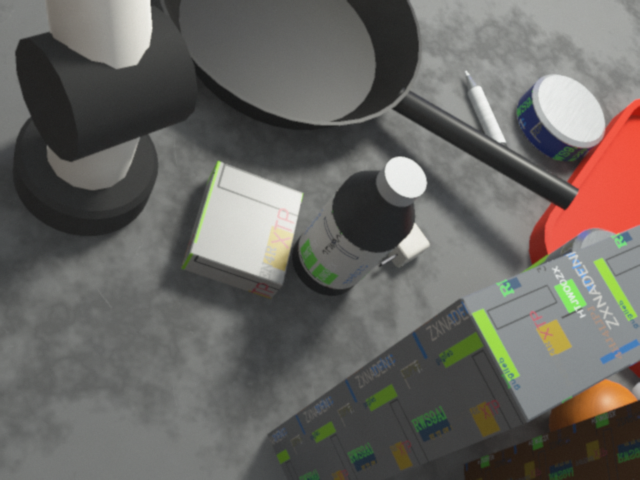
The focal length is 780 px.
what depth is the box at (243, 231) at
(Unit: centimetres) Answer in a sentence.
The photo places the box at (243, 231) at a depth of 57 cm.
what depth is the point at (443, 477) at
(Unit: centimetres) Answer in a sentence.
The photo places the point at (443, 477) at a depth of 58 cm.
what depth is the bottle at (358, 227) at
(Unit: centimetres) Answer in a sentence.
The photo places the bottle at (358, 227) at a depth of 53 cm.
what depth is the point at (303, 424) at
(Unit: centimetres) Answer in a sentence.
The photo places the point at (303, 424) at a depth of 49 cm.
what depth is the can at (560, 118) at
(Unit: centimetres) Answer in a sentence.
The photo places the can at (560, 118) at a depth of 75 cm.
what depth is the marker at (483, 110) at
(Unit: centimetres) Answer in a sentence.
The photo places the marker at (483, 110) at a depth of 75 cm.
